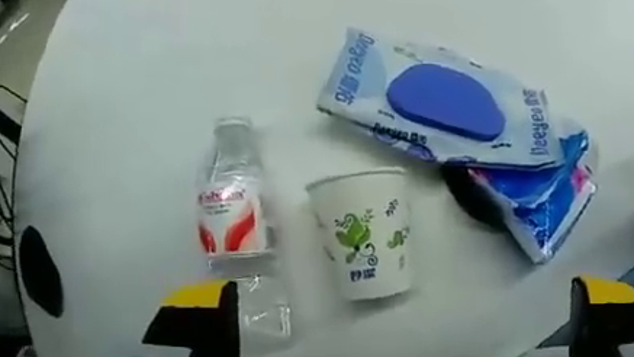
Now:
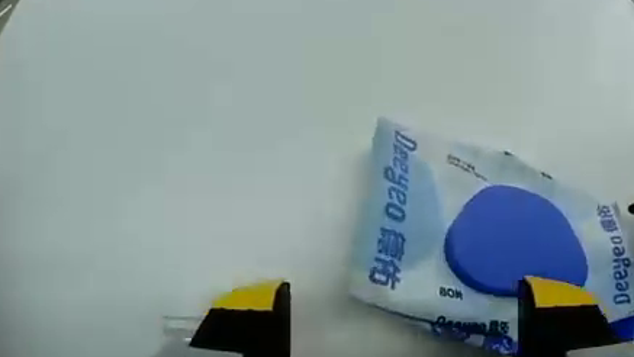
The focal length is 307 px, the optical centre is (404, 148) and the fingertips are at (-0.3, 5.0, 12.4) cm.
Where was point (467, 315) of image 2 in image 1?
[396, 126]
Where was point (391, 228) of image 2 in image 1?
[351, 76]
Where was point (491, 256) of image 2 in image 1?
[419, 100]
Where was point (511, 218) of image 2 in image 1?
[439, 83]
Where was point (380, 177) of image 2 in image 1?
[346, 51]
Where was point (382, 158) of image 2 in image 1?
[348, 44]
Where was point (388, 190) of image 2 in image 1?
[350, 58]
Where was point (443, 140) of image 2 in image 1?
[394, 39]
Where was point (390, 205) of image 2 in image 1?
[351, 64]
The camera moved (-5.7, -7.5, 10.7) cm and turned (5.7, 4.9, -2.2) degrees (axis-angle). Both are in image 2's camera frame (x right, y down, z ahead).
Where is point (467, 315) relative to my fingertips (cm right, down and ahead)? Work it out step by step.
In image 1: (396, 126)
Lens distortion: too large to triangulate
Depth by eye ≈ 13.2 cm
Right of the camera ≈ 3.1 cm
Down from the camera ≈ 8.2 cm
From the fingertips = (right, down, depth) − fingertips = (3.1, 8.2, 13.2) − (-0.3, 5.0, 12.4) = (3.4, 3.2, 0.8) cm
If I closed now, would that point be between the fingertips? no
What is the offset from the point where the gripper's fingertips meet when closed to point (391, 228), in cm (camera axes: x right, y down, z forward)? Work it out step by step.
In image 1: (351, 76)
Lens distortion: small
Corrected for the turn = (351, 76) rotated by (-5.7, -4.9, 2.2) degrees = (327, 104)
Shift in y = 104 − 228 = -124 px
Pixels from centre = 104 − 148 = -44 px
Depth = (focal length × move down − pixels from centre × move ahead) ÷ shift = (307 × (-7.5) − (-44) × 10.7) ÷ (-124) = (-2302.5 − (-470.8)) ÷ (-124) = -1831.7 ÷ (-124) = 14.8 cm
Right of the camera = (x − centre x) × depth ÷ focal length = (391 − 404) × 14.8 ÷ 307 = -0.6 cm
Down from the camera = (y − centre y) × depth ÷ focal length = (228 − 148) × 14.8 ÷ 307 = 3.9 cm
From the fingertips = (right, down, depth) − fingertips = (-0.6, 3.9, 14.8) − (-0.3, 5.0, 12.4) = (-0.3, -1.1, 2.4) cm
If I closed now, would that point be between the fingertips? no
